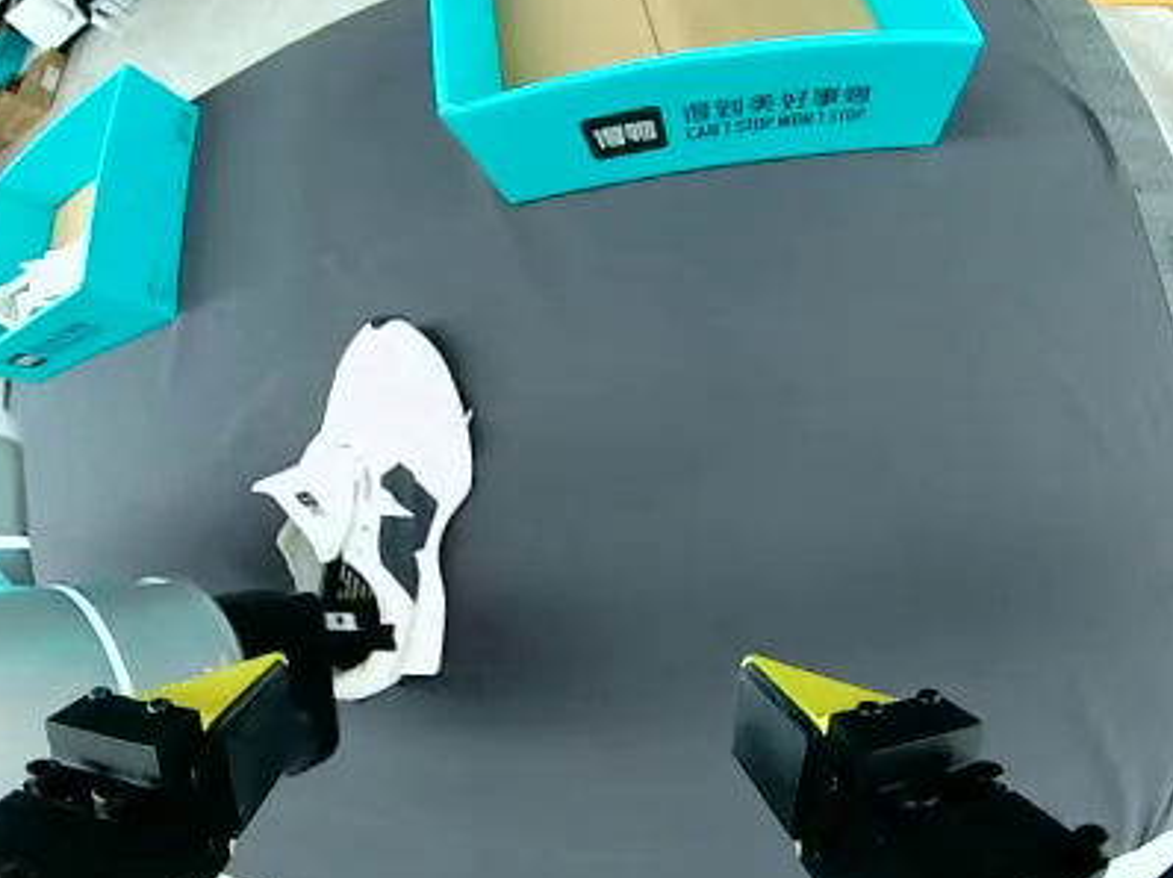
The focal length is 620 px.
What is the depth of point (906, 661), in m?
0.366
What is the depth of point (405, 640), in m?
0.453
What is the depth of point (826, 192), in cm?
40.9
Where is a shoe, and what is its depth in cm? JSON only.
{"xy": [369, 499], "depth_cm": 43.7}
